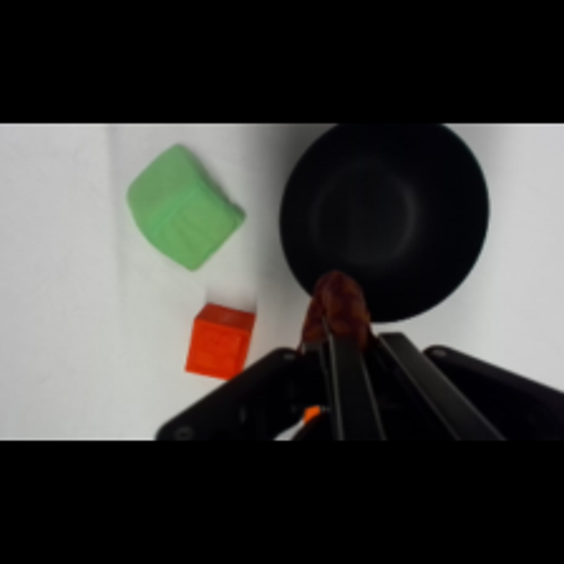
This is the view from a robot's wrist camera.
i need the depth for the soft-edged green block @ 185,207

Depth: 10.9 inches.

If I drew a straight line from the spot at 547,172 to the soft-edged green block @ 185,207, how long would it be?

Somewhere around 14.1 inches.

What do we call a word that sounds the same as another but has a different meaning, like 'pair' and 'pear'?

It is called a homophone.

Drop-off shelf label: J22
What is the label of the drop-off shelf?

The drop-off shelf label is J22.

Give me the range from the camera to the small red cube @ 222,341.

I'd estimate 11.6 inches.

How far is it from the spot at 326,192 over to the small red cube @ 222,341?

Around 7.0 inches.

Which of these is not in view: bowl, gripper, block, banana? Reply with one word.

Banana

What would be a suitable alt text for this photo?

A robot gripper holds a reddish-brown object by a dark bowl, with colored blocks on a white surface.

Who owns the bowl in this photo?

Can't tell from the photo.

